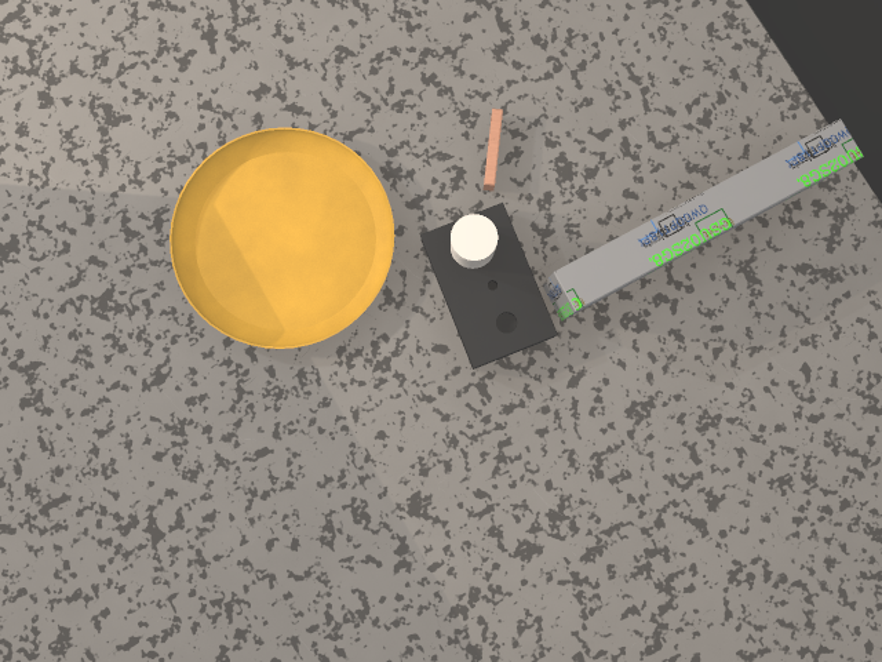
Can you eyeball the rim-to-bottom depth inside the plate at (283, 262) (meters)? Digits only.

0.010

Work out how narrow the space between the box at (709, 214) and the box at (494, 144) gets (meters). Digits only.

0.071

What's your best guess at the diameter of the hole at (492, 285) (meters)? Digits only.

0.006

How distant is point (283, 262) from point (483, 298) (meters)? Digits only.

0.135

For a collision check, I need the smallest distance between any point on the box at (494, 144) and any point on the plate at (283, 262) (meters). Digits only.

0.063

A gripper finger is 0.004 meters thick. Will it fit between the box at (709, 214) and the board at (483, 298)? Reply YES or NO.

YES

